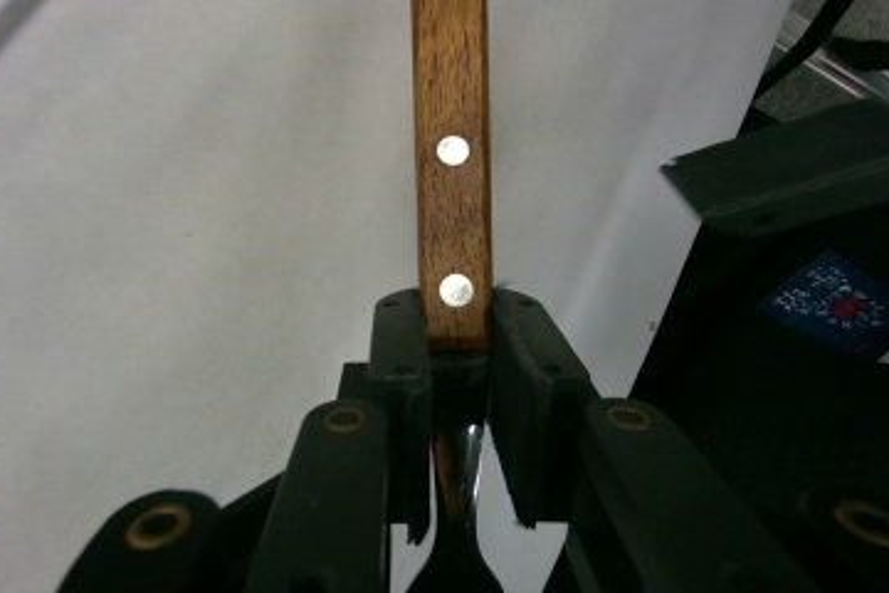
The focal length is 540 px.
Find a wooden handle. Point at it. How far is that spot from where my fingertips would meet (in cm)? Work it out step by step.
Where the fingertips would meet: at (455, 332), depth ~ 11.4 cm
Wooden handle: at (450, 80), depth ~ 8.6 cm
Ahead = object depth - fingertip depth = 8.6 - 11.4 = -2.8 cm
Right of the fingertips ~ -0.3 cm
Down from the fingertips ~ -4.2 cm
Distance = sqrt(ahead**2 + right**2 + down**2) = sqrt((-2.8)**2 + (-0.3)**2 + (-4.2)**2) = 5.1 cm
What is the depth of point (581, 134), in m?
0.186
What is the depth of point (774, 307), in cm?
21.6
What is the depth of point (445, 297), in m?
0.086
